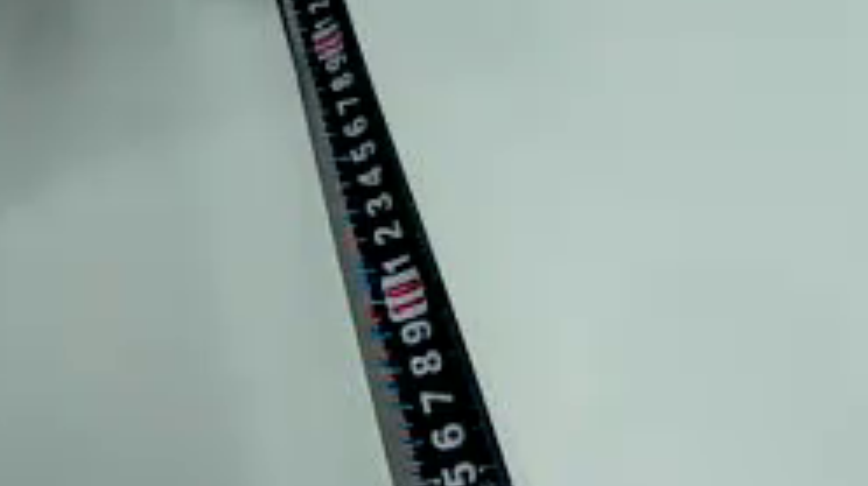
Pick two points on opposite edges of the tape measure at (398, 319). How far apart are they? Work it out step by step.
Actual size ~ 2.4 cm
Opposite edges: (363, 331), (449, 303)
Size in the image = sqrt((449 - 363)**2 + (331 - 303)**2) = 90 px
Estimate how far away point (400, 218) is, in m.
0.200
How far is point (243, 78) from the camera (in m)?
0.244
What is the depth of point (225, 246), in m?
0.214
